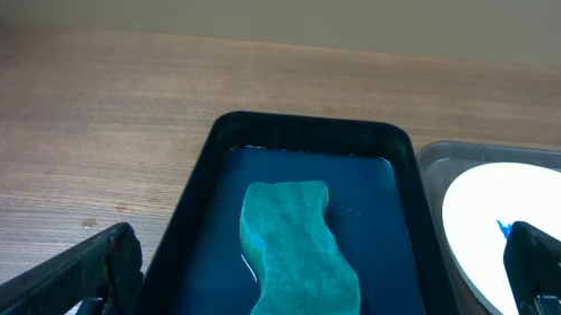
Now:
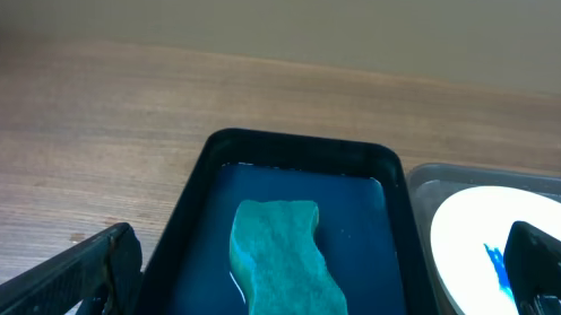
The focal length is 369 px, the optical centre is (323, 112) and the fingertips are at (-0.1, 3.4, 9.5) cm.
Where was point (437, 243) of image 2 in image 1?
[449, 220]
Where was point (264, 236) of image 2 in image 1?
[273, 217]
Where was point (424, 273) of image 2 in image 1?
[437, 252]
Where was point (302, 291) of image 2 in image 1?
[313, 271]
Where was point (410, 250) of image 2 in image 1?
[421, 228]
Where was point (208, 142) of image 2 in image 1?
[215, 127]
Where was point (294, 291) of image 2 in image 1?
[305, 271]
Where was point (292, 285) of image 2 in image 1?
[303, 264]
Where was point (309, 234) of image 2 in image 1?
[319, 214]
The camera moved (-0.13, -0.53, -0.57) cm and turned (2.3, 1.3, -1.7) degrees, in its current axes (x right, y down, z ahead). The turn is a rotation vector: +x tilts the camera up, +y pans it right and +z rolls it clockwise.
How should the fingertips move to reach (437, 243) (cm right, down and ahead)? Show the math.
In image 1: (449, 220)
Lens distortion: small
Without the rotation = (449, 220) rotated by (-2.3, -1.3, 1.7) degrees = (438, 239)
Disparity in y = 239 − 243 = -4 px, too small to triangulate
Depth by eye ≈ 29.8 cm
Right of the camera = (x − centre x) × depth ÷ focal length = (437 − 323) × 29.8 ÷ 369 = 9.2 cm
Down from the camera = (y − centre y) × depth ÷ focal length = (243 − 112) × 29.8 ÷ 369 = 10.6 cm
Offset = (right, down, depth) − fingertips = (9.2, 10.6, 29.8) − (-0.1, 3.4, 9.5) = (9.3, 7.2, 20.3) cm
Between the fingers? no
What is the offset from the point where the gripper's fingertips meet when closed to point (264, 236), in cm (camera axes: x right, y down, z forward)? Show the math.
In image 1: (273, 217)
Lens distortion: small
Without the rotation = (273, 217) rotated by (-2.3, -1.3, 1.7) degrees = (260, 232)
Disparity in x = 260 − 264 = -4 px, too small to triangulate
Depth by eye ≈ 26.9 cm
Right of the camera = (x − centre x) × depth ÷ focal length = (264 − 323) × 26.9 ÷ 369 = -4.3 cm
Down from the camera = (y − centre y) × depth ÷ focal length = (236 − 112) × 26.9 ÷ 369 = 9.0 cm
Offset = (right, down, depth) − fingertips = (-4.3, 9.0, 26.9) − (-0.1, 3.4, 9.5) = (-4.2, 5.6, 17.4) cm
Between the fingers? no
